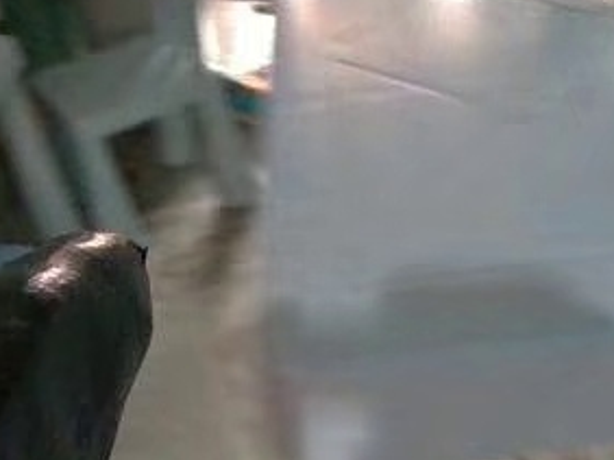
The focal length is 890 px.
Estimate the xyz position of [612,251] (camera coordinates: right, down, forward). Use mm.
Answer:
(86, 6, 242)

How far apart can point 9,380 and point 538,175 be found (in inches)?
9.31

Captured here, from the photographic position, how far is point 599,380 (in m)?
0.208

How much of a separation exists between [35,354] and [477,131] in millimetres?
260

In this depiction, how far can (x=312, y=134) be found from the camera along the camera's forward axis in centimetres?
33.0

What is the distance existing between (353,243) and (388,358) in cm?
5.5

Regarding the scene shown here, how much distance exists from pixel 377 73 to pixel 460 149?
7.7cm

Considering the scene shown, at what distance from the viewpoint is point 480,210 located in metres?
0.270

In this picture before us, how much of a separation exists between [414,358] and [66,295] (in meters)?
0.147

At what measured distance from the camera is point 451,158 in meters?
0.299

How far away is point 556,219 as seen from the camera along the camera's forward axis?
0.259 meters

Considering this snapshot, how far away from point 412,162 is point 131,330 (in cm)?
21.1

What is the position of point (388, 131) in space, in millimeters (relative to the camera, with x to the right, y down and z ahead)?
(30, -36, 322)

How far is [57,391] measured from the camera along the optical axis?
7.5cm

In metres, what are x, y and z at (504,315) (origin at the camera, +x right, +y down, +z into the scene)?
(0.051, 0.022, 0.226)

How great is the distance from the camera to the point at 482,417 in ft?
0.701

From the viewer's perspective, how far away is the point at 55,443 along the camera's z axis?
2.96 inches

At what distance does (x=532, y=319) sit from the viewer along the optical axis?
0.223 metres
